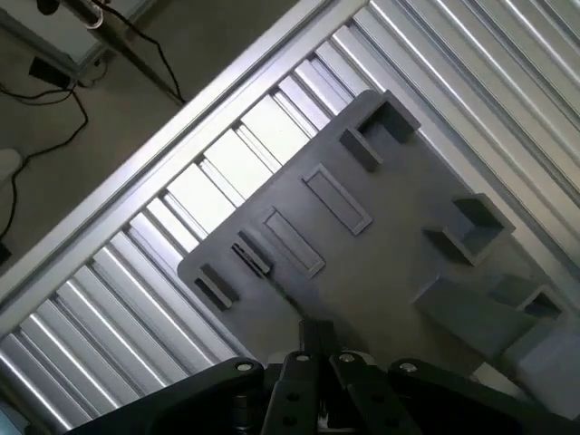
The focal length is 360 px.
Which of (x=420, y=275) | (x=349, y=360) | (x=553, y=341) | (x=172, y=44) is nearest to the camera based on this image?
(x=349, y=360)

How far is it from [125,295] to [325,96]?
22.5cm

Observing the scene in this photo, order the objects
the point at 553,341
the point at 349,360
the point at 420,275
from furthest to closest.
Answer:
the point at 420,275 > the point at 553,341 > the point at 349,360

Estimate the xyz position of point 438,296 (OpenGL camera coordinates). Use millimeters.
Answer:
(105, -53, -249)

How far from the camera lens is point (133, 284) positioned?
28.1 cm

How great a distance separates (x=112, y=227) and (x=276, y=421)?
251 millimetres

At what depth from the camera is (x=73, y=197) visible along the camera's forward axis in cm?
113.7

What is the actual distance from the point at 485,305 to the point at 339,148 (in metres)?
0.146

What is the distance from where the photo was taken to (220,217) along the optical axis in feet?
0.919

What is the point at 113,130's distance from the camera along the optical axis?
44.59 inches

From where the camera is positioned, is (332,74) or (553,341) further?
(332,74)

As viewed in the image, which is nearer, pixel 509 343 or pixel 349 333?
pixel 509 343

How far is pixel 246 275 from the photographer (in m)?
0.271

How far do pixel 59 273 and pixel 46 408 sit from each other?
10.9 centimetres

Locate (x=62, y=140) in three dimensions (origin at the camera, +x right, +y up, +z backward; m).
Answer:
(-0.730, 0.261, -1.139)

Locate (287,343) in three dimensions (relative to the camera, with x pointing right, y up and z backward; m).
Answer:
(-0.001, -0.093, -0.272)

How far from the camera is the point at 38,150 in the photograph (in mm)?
1142

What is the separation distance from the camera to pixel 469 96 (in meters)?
0.278

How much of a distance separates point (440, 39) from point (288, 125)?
0.139m

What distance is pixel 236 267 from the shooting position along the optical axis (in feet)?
0.891

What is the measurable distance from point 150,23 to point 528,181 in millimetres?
1177

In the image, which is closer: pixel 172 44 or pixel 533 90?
pixel 533 90

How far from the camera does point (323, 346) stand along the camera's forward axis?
0.122 m
